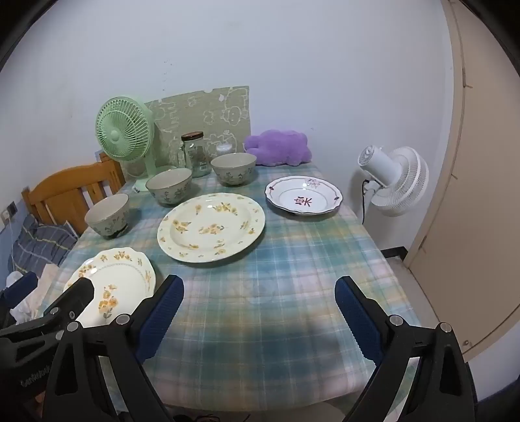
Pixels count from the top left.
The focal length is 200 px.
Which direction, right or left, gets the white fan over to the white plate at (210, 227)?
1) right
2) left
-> 2
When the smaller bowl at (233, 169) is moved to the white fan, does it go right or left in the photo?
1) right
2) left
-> 1
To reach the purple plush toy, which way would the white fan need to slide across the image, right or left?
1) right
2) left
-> 2
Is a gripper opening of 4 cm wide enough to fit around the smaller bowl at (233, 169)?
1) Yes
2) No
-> 2
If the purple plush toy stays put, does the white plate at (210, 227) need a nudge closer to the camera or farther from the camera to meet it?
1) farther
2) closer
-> 1
